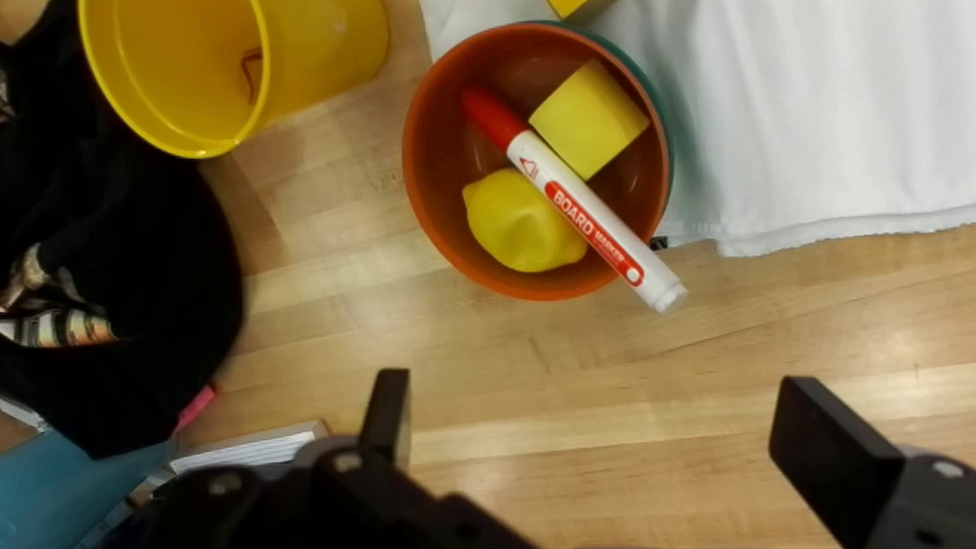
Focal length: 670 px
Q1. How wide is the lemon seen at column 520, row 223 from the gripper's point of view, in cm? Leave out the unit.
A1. 6

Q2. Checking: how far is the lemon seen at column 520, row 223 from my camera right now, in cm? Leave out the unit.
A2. 30

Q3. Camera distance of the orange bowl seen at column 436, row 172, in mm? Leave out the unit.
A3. 319

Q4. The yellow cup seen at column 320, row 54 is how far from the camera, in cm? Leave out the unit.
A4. 28

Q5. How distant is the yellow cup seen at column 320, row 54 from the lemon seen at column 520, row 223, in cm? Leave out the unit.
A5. 11

